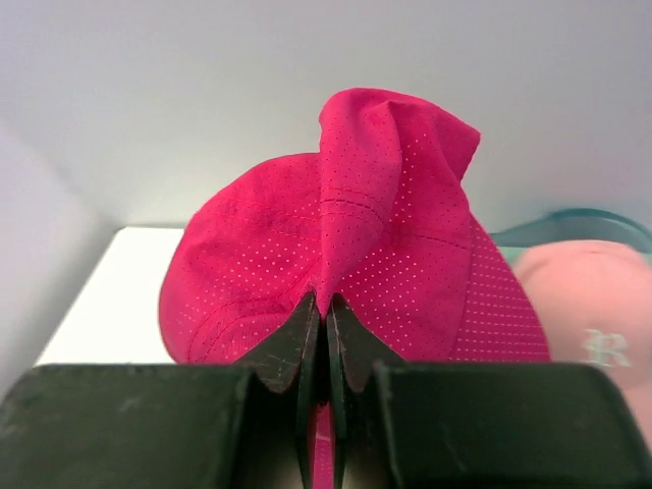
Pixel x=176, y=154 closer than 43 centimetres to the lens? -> No
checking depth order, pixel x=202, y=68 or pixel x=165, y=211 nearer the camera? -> Pixel x=202, y=68
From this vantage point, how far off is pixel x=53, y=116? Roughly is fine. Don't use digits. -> Sixty-two centimetres
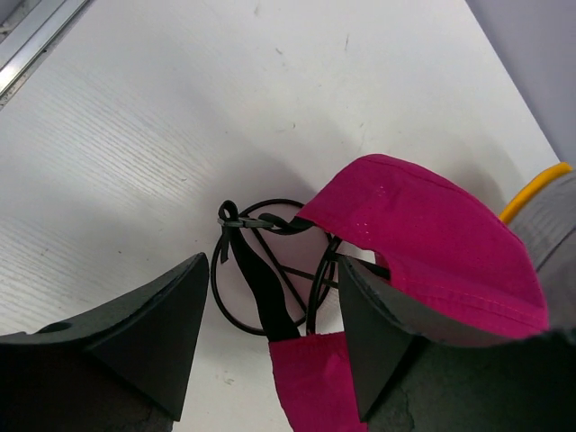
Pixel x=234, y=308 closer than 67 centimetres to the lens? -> Yes
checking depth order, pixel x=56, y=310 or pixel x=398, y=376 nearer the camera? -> Pixel x=398, y=376
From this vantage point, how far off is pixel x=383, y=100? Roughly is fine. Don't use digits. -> Forty-two centimetres
